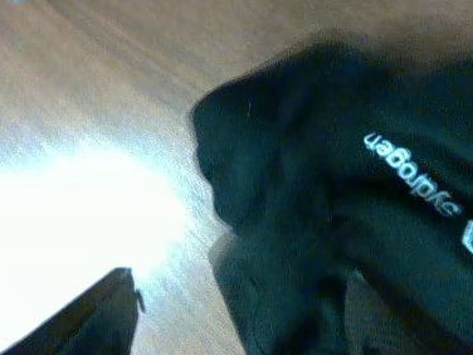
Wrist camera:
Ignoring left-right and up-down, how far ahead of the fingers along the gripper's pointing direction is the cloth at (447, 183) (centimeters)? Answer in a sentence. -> For the fingertips to be even with the cloth at (447, 183), the arm must advance 12 centimeters.
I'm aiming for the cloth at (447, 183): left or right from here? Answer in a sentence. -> The cloth at (447, 183) lies to the gripper's right.
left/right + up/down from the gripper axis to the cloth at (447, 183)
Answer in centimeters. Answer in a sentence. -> Aligning the claw with the cloth at (447, 183) in gripper coordinates takes 11 centimeters to the right and 4 centimeters down.
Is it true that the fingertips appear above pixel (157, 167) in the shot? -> No.
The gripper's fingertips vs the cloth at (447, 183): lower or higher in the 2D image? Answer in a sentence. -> The gripper's fingertips are lower in the 2D image.
